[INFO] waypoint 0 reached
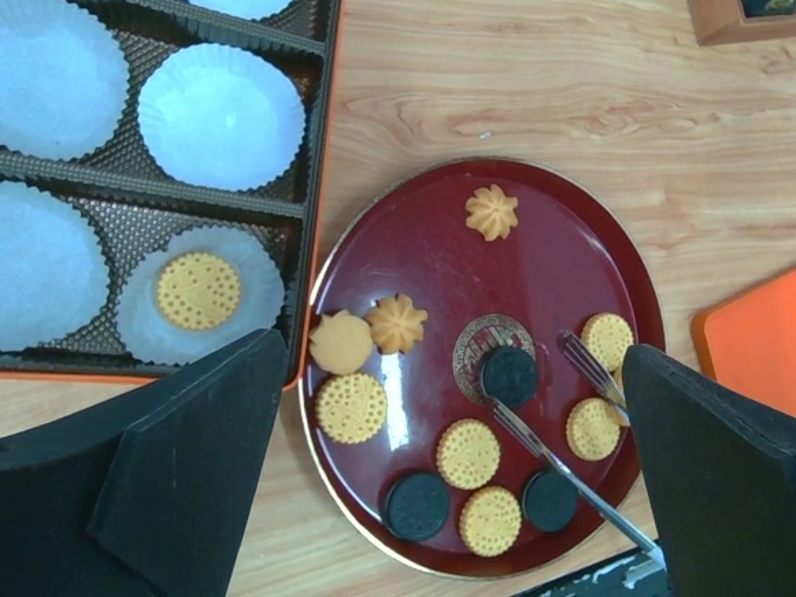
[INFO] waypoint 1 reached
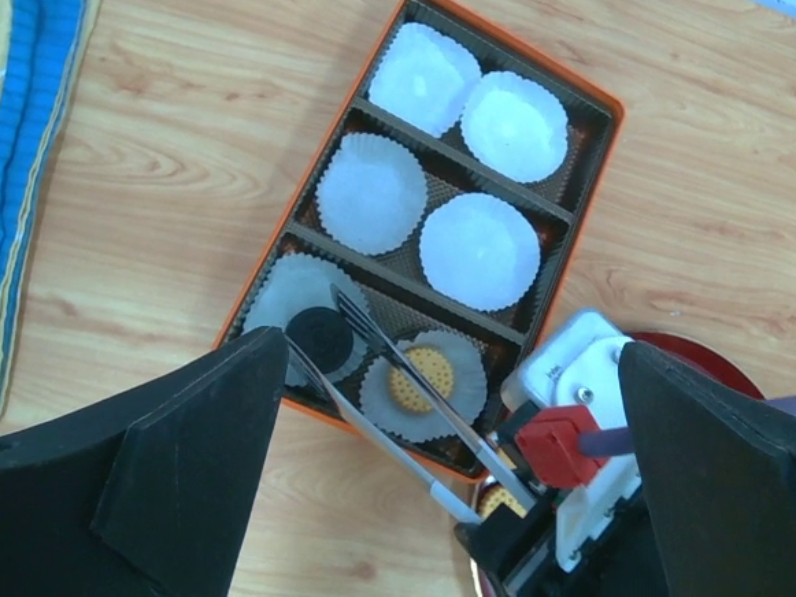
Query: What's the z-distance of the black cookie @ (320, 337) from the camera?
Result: approx. 0.421 meters
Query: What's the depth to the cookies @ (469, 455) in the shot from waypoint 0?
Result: approx. 0.422 meters
